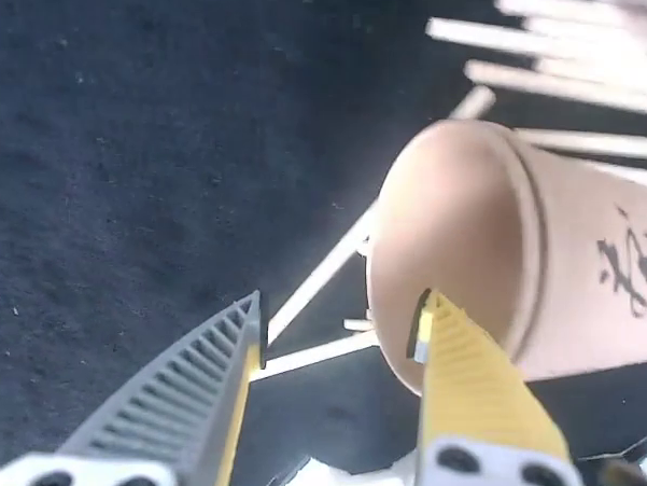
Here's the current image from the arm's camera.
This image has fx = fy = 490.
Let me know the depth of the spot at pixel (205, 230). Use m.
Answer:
0.173 metres
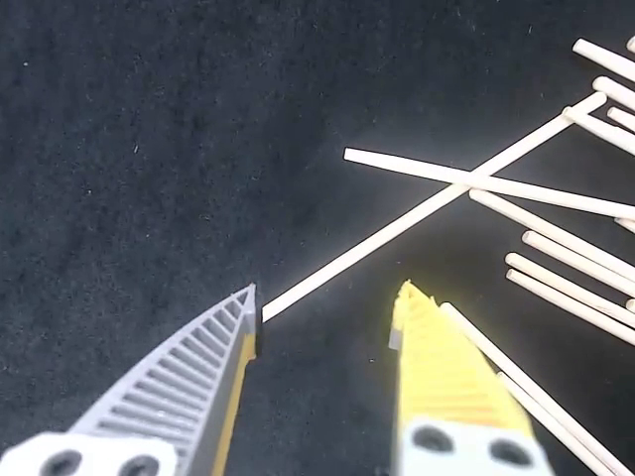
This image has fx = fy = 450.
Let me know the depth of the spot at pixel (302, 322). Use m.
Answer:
0.194 metres
